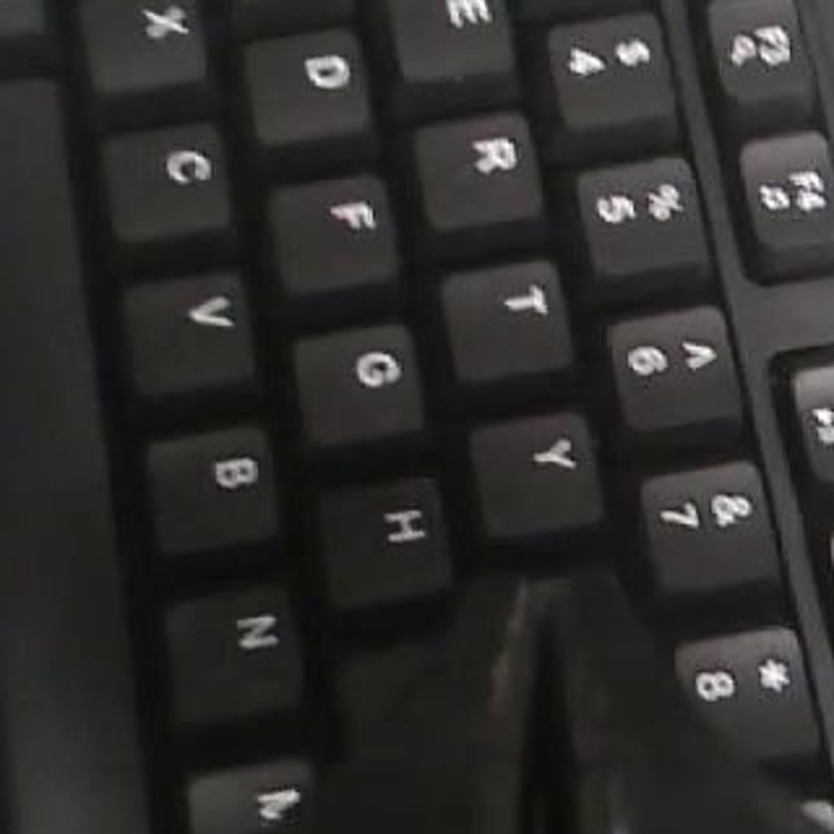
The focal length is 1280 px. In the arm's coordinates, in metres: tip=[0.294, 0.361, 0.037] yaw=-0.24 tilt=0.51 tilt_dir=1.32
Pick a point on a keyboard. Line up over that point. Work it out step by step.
Keyboard: pixel (347, 209)
Spot straight below the gripper: (534, 711)
Error right in the picture ~ -0.024 m
Error up in the picture ~ 0.059 m
Picture right, in the arm's axes = (cos(yaw), sin(yaw)) = (cos(-0.24), sin(-0.24)) = (0.971, -0.238)
Picture up, in the arm's axes = (-sin(yaw), cos(yaw)) = (0.238, 0.971)
Move = error right * picture right + error up * picture up = -0.024 * (0.971, -0.238) + 0.059 * (0.238, 0.971) = (-0.009, 0.063) m
New position = tip + move = (0.294, 0.361) + (-0.009, 0.063) = (0.285, 0.424) m
Length of the move = sqrt((-0.009)**2 + 0.063**2) = 0.064 m
Lined up to begin with (within 0.02 m)? 0.064 >= 0.02, so no
